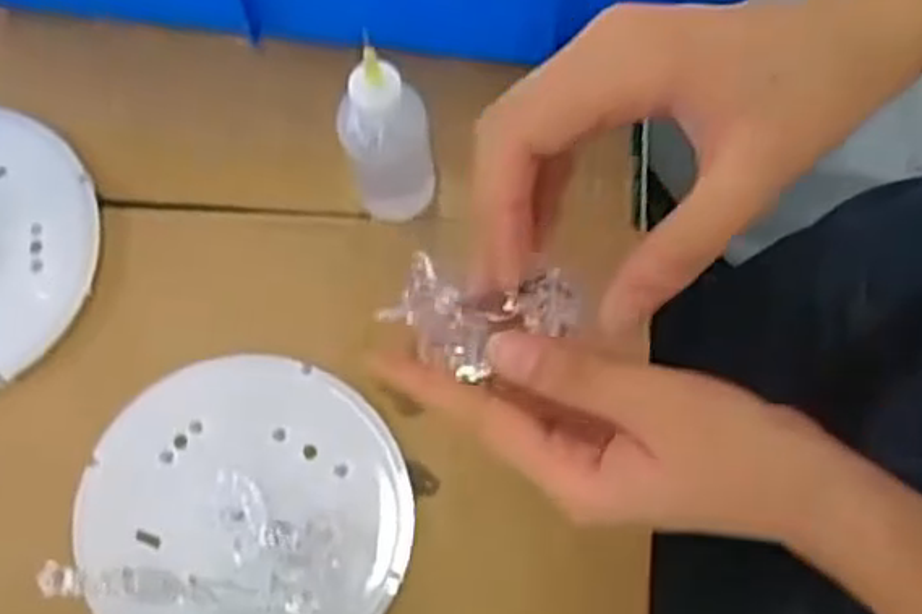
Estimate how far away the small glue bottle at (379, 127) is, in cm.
41.3
